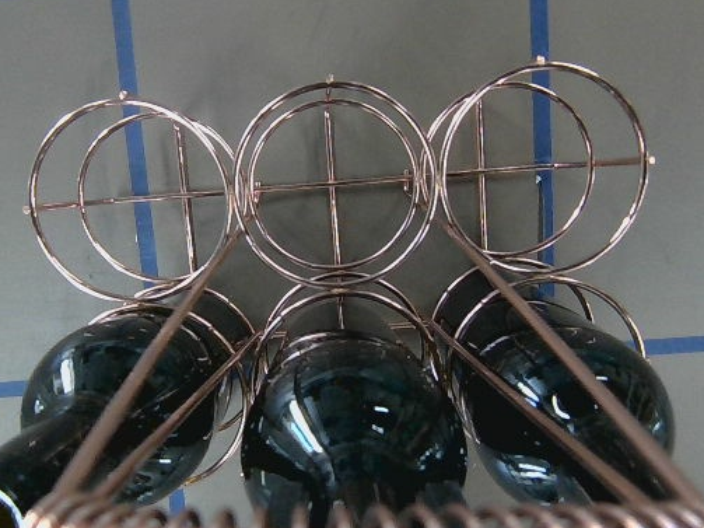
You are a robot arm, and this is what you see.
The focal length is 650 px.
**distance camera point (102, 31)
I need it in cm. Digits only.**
36.7

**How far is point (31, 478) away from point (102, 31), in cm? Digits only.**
29.4

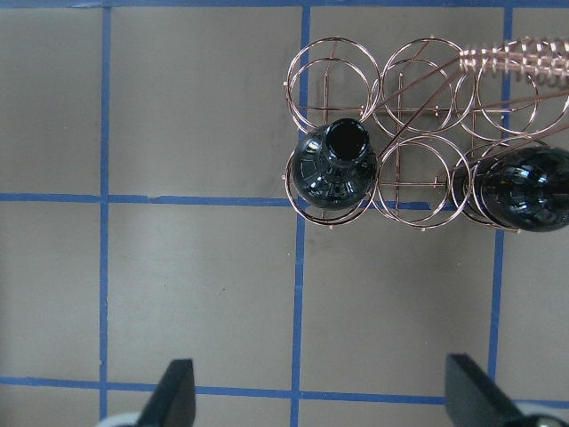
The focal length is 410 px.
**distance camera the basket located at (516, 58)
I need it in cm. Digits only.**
17.1

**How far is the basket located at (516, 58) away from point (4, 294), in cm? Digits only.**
60.2

